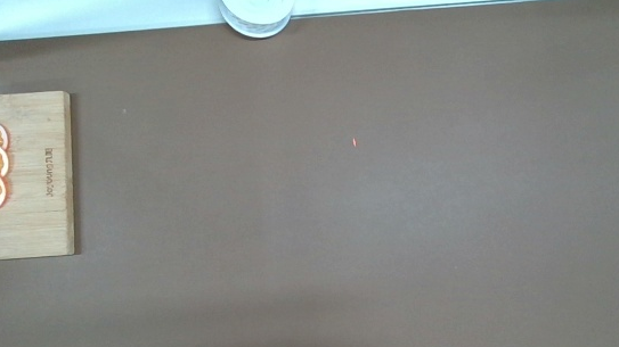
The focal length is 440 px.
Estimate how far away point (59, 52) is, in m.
0.65
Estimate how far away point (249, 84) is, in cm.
64.6
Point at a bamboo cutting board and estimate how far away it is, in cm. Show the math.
Position in the image: (23, 151)
Edges: (20, 94), (25, 257)
Size in the image = √((25 − 20)² + (257 − 94)²) = 163 px
Physical size ≈ 23.4 cm
Distance = focal length × physical size / size in the image = 440 × 23.4 / 163 = 63.2 cm
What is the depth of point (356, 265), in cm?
63.1
